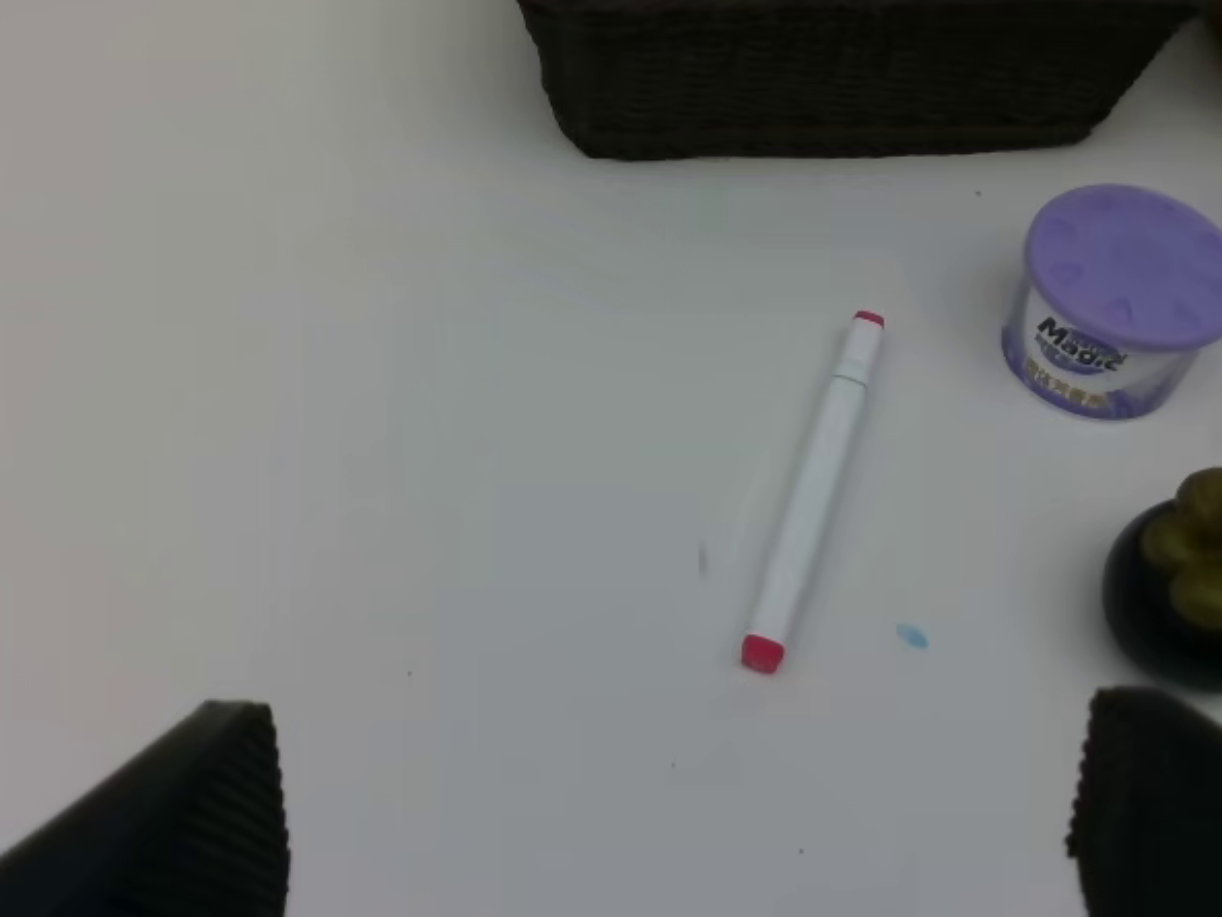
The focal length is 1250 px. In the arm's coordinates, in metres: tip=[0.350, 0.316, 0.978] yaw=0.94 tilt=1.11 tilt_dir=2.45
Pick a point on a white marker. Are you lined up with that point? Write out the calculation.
White marker: at (815, 489)
Going straight down, the gripper lands: below the image
Offset right in the image ~ 0.109 m
Offset up in the image ~ 0.275 m
Image right, in the arm's axes = (cos(yaw), sin(yaw)) = (cos(0.94), sin(0.94)) = (0.590, 0.808)
Image up, in the arm's axes = (-sin(yaw), cos(yaw)) = (-0.808, 0.590)
Move = offset right * image right + offset up * image up = 0.109 * (0.590, 0.808) + 0.275 * (-0.808, 0.590) = (-0.158, 0.250) m
Target = tip + move = (0.350, 0.316) + (-0.158, 0.250) = (0.192, 0.566) m
Length of the move = sqrt((-0.158)**2 + 0.250**2) = 0.296 m
Lined up (within 0.02 m)? 0.296 >= 0.02, so no
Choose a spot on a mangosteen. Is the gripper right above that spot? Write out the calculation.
Mangosteen: at (1206, 580)
Going straight down, the gripper lands: below the image
Offset right in the image ~ 0.238 m
Offset up in the image ~ 0.203 m
Image right, in the arm's axes = (cos(yaw), sin(yaw)) = (cos(0.94), sin(0.94)) = (0.590, 0.808)
Image up, in the arm's axes = (-sin(yaw), cos(yaw)) = (-0.808, 0.590)
Move = offset right * image right + offset up * image up = 0.238 * (0.590, 0.808) + 0.203 * (-0.808, 0.590) = (-0.024, 0.312) m
Target = tip + move = (0.350, 0.316) + (-0.024, 0.312) = (0.326, 0.628) m
Length of the move = sqrt((-0.024)**2 + 0.312**2) = 0.313 m
Lined up (within 0.02 m)? 0.313 >= 0.02, so no
